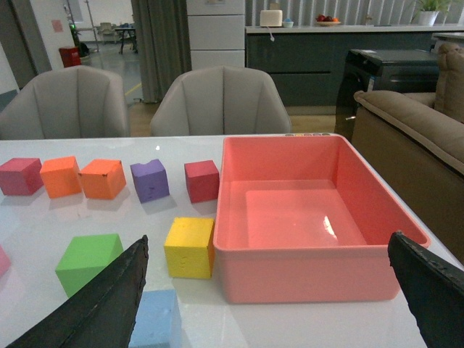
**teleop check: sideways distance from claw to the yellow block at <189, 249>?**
6.5 centimetres to the left, more or less.

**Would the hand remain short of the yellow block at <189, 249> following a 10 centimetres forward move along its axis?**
Yes.

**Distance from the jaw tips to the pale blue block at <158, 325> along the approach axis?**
Looks like 9.3 centimetres.

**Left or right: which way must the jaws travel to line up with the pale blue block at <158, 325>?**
Going by the photo, left.

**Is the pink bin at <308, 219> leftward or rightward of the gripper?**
Right, no doubt.

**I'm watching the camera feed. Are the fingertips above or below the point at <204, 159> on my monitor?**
In the picture, the fingertips are below the point at <204, 159>.

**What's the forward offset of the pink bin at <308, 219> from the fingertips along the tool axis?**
Roughly 34.3 centimetres ahead of the tips.

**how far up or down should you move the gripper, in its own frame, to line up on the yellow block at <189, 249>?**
Shift 20.4 centimetres down.

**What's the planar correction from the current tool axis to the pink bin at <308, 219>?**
The gripper should go 13.0 centimetres to the right and 26.0 centimetres down.

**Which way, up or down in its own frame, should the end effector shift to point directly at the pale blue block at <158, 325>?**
The gripper should go down.

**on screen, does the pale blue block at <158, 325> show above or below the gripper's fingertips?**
The pale blue block at <158, 325> appears below the gripper's fingertips in the picture.

